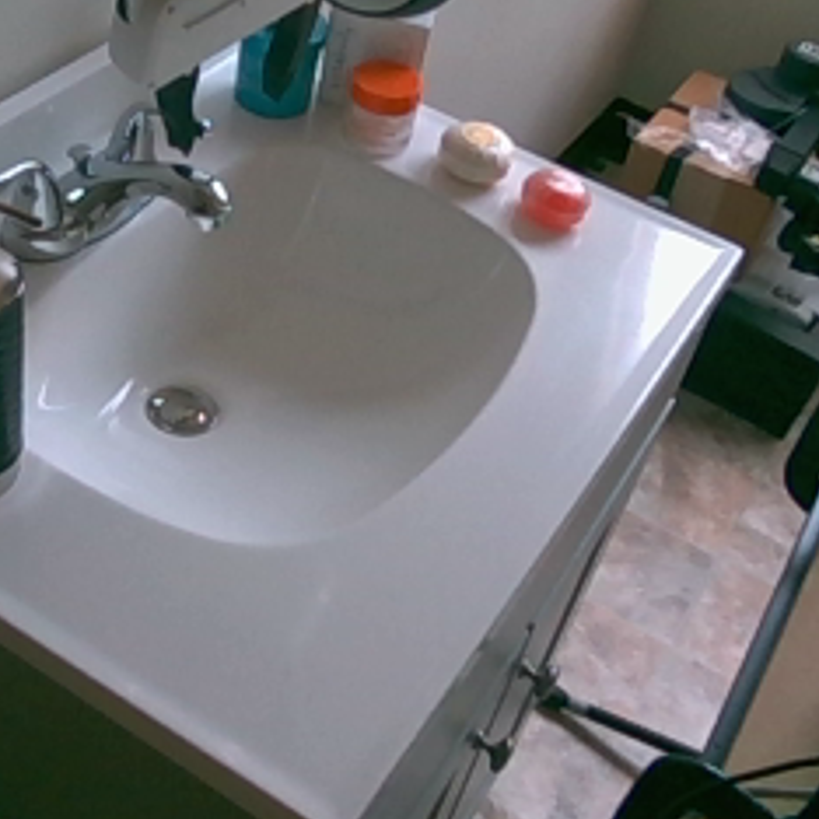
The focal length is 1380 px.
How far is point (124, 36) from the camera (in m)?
0.823
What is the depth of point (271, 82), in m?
0.984
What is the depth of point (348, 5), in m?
0.690
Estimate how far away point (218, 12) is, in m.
0.839
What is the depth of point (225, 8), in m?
0.842
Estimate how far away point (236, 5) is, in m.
0.847
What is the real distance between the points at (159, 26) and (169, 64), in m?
0.039
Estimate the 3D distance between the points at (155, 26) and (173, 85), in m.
0.089
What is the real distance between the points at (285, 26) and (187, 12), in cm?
13.2
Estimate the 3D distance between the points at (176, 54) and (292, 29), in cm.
12.4
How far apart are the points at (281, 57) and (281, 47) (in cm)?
0.9
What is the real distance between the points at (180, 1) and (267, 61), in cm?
17.9
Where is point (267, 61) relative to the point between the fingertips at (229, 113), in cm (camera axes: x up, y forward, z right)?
3.7, 0.2, 2.7
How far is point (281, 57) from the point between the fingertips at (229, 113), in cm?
5.3
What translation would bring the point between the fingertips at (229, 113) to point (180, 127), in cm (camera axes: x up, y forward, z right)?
-1.7, -4.3, -3.2
